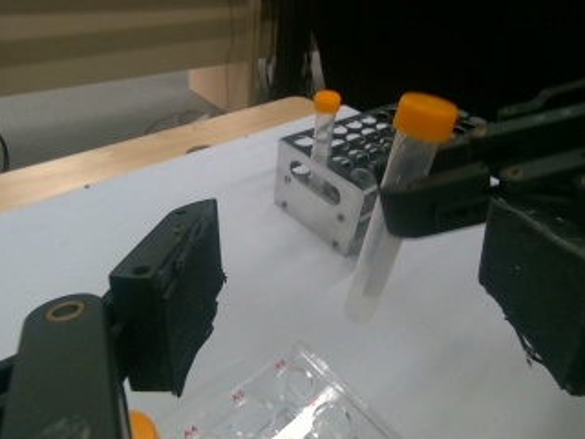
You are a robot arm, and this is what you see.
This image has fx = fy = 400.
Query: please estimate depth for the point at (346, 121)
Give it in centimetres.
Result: Approximately 40.9 centimetres.
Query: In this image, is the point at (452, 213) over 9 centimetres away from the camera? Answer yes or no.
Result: Yes.
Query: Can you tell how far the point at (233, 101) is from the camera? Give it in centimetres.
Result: Approximately 200.9 centimetres.
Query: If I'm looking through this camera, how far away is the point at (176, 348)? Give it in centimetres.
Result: Approximately 7.8 centimetres.
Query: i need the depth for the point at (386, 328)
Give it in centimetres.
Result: Approximately 30.1 centimetres.
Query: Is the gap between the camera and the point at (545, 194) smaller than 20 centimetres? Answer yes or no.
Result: Yes.
